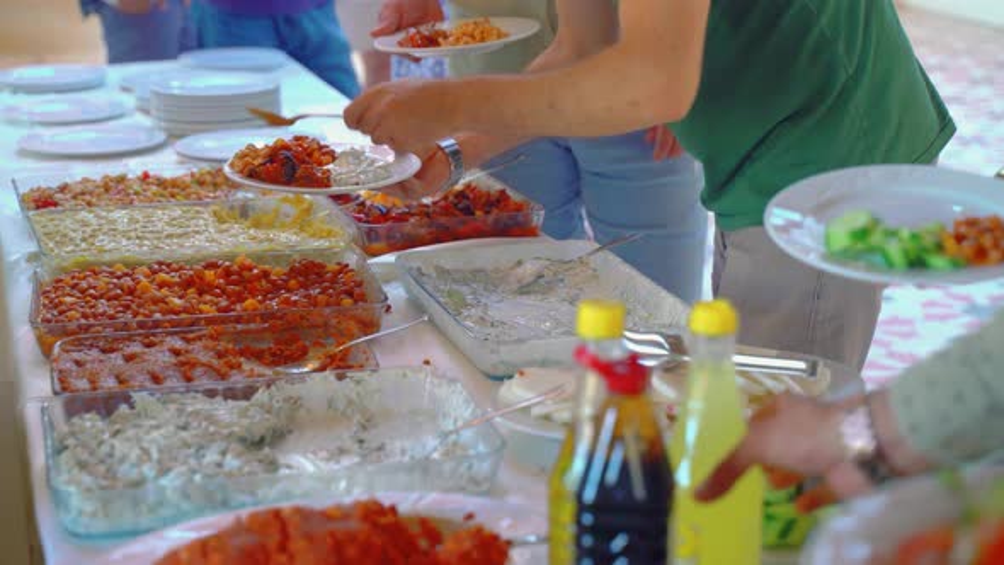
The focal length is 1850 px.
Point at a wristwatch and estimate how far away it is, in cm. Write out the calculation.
Location: (863, 445)
Edge pixels: (851, 409), (880, 484)
Span in the image = sqrt((880 - 851)^2 + (484 - 409)^2) = 80 px
True span ≈ 6.1 cm
Distance from the camera = focal length * true span / span in the image = 1850 * 6.1 / 80 = 141.1 cm
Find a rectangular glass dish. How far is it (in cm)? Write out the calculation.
Location: (257, 446)
Edge pixels: (46, 463), (492, 429)
Span in the image = sqrt((492 - 46)^2 + (463 - 429)^2) = 447 px
True span ≈ 40.7 cm
Distance from the camera = focal length * true span / span in the image = 1850 * 40.7 / 447 = 168.4 cm
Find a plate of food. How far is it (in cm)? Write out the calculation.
Location: (319, 165)
Edge pixels: (227, 165), (421, 167)
Span in the image = sqrt((421 - 227)^2 + (167 - 165)^2) = 194 px
True span ≈ 22.7 cm
Distance from the camera = focal length * true span / span in the image = 1850 * 22.7 / 194 = 216.5 cm
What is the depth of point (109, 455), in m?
1.643
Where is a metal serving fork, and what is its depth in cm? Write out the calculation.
Location: (678, 354)
Edge pixels: (625, 342), (817, 370)
Span in the image = sqrt((817 - 625)^2 + (370 - 342)^2) = 194 px
True span ≈ 18.7 cm
Distance from the camera = focal length * true span / span in the image = 1850 * 18.7 / 194 = 178.3 cm
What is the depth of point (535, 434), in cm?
169.9
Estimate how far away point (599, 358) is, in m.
1.350
